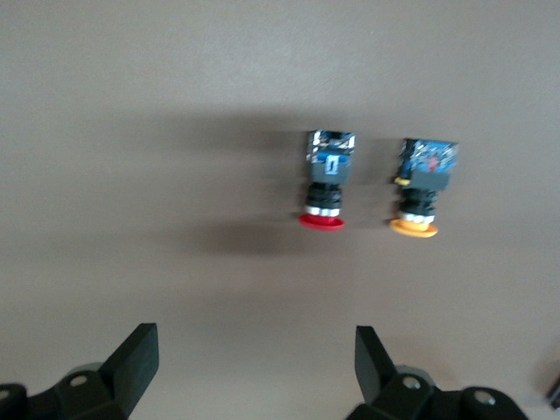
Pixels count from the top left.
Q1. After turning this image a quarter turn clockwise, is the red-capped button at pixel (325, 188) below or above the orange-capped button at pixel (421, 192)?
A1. above

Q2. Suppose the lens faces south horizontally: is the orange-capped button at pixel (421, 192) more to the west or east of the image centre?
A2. west

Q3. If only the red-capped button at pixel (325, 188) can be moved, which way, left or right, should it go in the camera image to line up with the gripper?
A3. left

